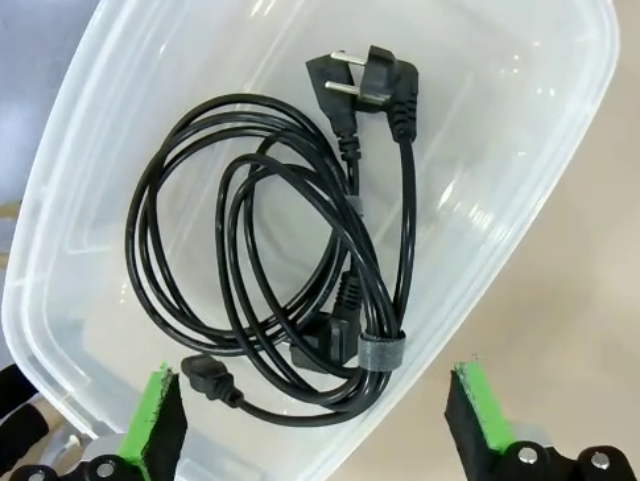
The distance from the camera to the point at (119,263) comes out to 0.32 m.
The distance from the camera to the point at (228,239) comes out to 0.29 m.
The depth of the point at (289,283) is 0.31 m.
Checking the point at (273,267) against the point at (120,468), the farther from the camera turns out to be the point at (273,267).
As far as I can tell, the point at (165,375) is 0.13 m from the camera.
